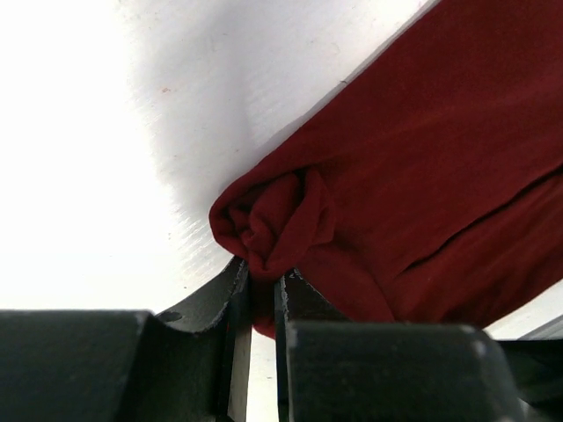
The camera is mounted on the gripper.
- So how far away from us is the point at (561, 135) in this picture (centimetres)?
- 16.0 cm
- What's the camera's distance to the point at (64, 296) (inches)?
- 6.1 in
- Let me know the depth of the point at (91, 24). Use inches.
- 3.9 in
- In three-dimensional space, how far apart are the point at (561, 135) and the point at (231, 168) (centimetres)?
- 15.4 cm
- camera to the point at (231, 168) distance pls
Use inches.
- 5.4 in
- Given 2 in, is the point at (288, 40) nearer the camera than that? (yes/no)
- No
